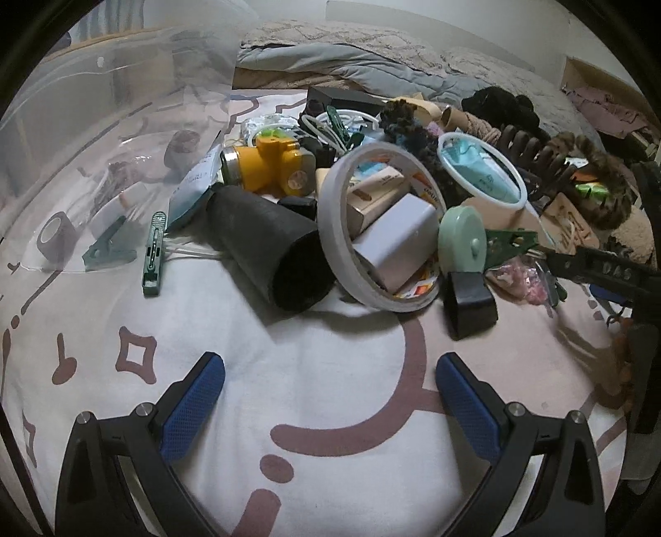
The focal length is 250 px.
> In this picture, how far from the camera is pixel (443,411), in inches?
about 3.7 in
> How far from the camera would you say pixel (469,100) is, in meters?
about 0.335 m
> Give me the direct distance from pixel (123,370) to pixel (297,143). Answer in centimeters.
about 19.1 cm
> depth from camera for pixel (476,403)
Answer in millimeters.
about 70 mm
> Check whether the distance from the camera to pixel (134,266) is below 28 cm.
yes
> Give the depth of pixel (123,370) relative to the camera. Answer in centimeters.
about 8.6 cm
